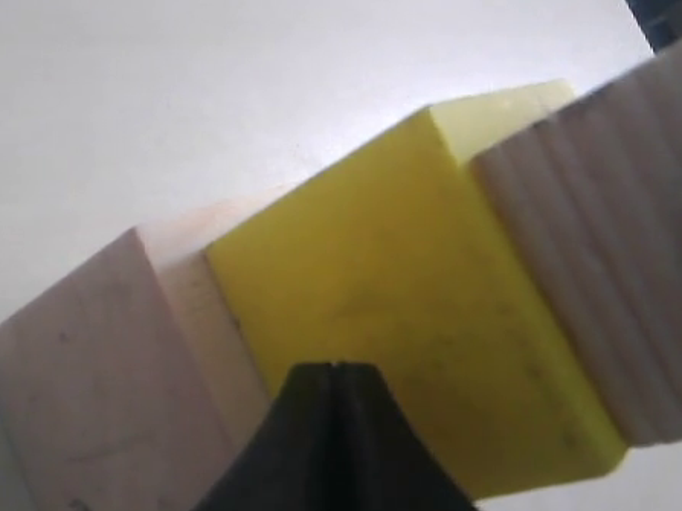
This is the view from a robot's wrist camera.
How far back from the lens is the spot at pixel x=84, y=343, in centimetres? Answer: It's roughly 14.9 centimetres from the lens.
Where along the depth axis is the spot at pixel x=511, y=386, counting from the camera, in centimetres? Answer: I'd say 10.4 centimetres.
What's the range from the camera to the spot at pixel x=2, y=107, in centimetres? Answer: Approximately 21.6 centimetres.
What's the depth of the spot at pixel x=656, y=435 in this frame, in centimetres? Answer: Estimated at 9.9 centimetres.
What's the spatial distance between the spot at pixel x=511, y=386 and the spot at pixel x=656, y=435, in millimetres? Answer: Straight line: 19 millimetres.
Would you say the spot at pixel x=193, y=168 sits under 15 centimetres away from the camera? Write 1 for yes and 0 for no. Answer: 0
